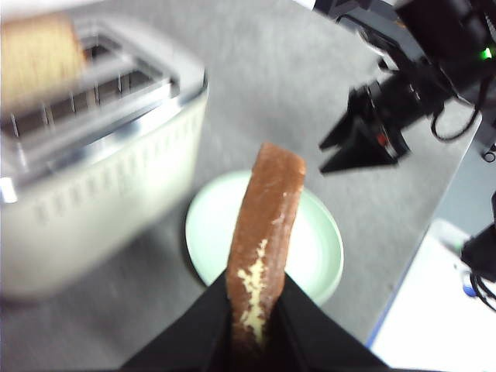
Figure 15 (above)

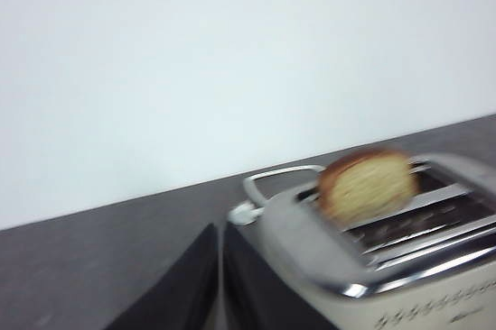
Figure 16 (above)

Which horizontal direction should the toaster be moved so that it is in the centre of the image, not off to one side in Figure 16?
left

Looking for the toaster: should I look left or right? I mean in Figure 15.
left

